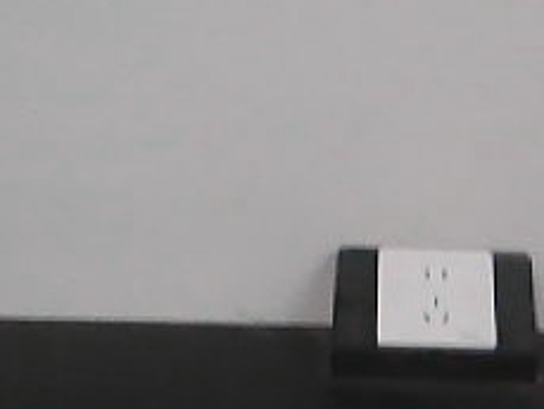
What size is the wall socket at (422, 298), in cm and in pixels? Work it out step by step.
True size ~ 8.4 cm
Endpoints: (379, 297), (495, 302)
Apparent size = sqrt((495 - 379)**2 + (302 - 297)**2) = 116 px
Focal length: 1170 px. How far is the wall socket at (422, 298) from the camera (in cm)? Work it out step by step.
Distance from the camera = focal length * true size / apparent size = 1170 * 8.4 / 116 = 84.7 cm
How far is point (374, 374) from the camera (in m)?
0.816
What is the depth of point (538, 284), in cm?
89.7
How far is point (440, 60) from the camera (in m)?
0.838
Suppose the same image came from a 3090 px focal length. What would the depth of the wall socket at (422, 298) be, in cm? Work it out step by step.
Distance from the camera = focal length * true size / apparent size = 3090 * 8.4 / 116 = 223.8 cm
